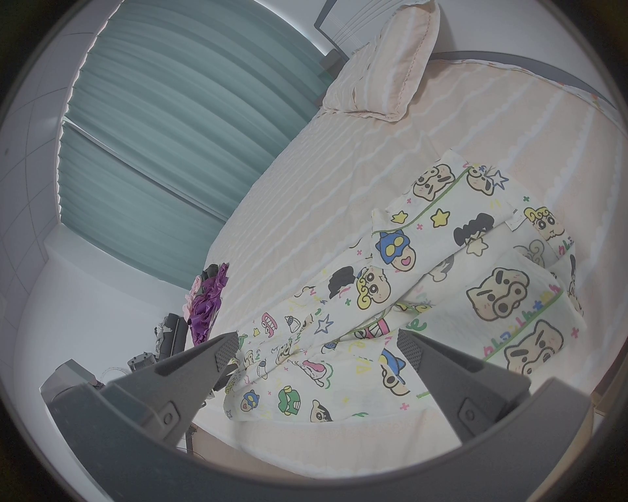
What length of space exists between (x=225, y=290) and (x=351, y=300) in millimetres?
600

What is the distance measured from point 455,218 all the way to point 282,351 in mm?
278

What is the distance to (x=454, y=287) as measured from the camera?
13.5 cm

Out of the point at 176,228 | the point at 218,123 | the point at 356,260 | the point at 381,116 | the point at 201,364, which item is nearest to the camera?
the point at 201,364

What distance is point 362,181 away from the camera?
0.995 ft

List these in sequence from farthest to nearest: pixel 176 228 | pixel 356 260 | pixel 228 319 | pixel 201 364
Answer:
1. pixel 176 228
2. pixel 228 319
3. pixel 356 260
4. pixel 201 364

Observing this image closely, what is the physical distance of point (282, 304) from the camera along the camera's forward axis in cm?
28.2

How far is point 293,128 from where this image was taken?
122.2cm

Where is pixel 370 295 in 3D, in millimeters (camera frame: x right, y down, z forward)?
(62, 49, 177)

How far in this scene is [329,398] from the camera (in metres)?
0.16

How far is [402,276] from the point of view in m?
0.16

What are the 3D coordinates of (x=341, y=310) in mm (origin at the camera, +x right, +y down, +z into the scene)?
(33, 70, 192)

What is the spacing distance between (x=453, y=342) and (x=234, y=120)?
166.0 cm

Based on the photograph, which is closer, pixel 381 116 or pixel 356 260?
pixel 356 260

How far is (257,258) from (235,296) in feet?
0.49

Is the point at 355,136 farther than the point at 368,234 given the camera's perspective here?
Yes

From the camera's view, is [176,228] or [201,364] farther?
[176,228]

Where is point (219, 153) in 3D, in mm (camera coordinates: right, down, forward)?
(-812, -843, 1217)

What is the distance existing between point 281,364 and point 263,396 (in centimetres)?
9.7

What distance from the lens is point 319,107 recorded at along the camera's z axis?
117.6 cm

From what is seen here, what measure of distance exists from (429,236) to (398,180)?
133 mm

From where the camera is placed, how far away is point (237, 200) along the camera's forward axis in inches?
61.06

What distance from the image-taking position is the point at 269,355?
24.8cm
